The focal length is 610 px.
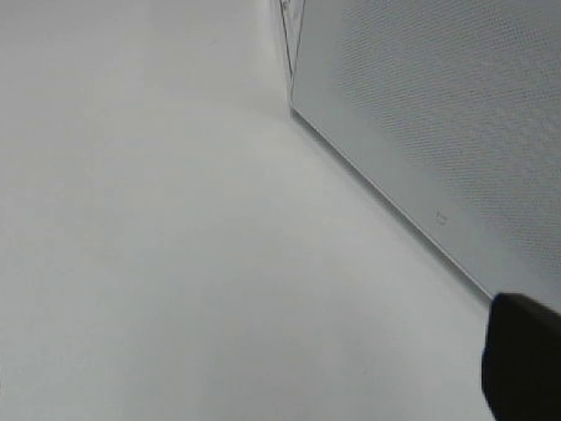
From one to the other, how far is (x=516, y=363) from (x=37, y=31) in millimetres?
585

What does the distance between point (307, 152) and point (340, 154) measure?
0.03 metres

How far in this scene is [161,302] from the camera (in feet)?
1.32

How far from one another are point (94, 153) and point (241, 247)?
0.492 feet

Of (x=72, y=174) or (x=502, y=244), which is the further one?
(x=72, y=174)

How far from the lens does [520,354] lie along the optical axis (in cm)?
11.2

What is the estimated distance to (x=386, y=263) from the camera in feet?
1.44

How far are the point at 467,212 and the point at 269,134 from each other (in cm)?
18.0

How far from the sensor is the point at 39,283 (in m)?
0.40

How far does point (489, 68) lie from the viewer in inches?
13.67

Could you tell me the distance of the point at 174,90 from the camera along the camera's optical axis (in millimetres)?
545

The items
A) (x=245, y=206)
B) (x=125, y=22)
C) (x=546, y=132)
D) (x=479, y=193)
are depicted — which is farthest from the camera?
(x=125, y=22)

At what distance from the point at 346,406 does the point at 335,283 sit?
0.09 metres

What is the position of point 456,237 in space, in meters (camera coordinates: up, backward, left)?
(-0.019, -0.437, -0.121)

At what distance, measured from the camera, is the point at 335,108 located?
484 millimetres

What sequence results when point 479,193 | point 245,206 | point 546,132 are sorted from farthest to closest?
point 245,206 → point 479,193 → point 546,132

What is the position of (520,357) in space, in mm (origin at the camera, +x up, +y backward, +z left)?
(-25, -112, -42)

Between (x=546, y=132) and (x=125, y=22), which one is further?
(x=125, y=22)

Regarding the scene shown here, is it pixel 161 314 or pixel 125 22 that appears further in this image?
pixel 125 22

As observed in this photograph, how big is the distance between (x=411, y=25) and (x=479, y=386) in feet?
0.73

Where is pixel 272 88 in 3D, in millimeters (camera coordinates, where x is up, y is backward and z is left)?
(111, -556, 7)

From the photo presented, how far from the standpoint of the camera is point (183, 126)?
1.688 feet

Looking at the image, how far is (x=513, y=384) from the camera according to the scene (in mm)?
115
